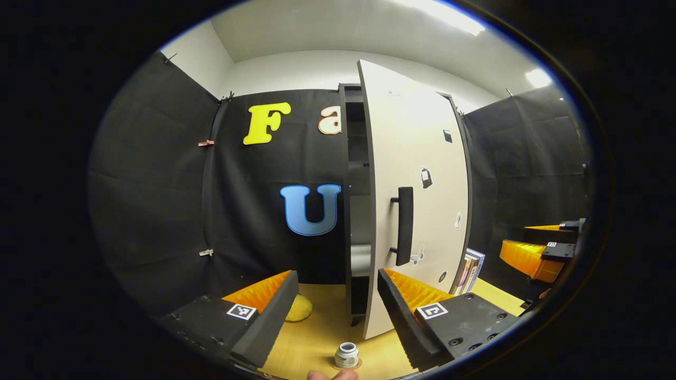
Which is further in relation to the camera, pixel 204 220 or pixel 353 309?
pixel 204 220

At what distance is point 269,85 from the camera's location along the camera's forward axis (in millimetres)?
892

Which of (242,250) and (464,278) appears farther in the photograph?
(242,250)

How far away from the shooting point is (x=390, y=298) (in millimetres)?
99

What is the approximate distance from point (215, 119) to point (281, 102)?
0.480 metres

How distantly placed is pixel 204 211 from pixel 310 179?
0.660 meters

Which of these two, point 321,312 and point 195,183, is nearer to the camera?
point 321,312

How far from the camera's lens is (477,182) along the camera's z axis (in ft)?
3.532

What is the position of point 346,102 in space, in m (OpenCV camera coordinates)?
(0.032, -0.312, 0.450)

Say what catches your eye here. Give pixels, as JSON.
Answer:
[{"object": "table", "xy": [321, 328]}, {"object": "half-open cabinet door", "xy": [417, 158]}, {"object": "coaster", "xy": [359, 364]}]

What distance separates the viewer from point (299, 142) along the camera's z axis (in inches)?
34.92

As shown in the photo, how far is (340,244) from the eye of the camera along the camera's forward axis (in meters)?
0.866

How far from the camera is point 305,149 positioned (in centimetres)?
88.8

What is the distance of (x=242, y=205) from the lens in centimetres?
83.5

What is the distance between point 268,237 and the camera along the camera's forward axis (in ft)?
2.768

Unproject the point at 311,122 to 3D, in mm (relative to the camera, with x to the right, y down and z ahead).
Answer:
(-143, -462, 903)

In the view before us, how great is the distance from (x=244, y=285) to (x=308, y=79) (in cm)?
161.4

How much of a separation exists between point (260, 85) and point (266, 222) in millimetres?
1065
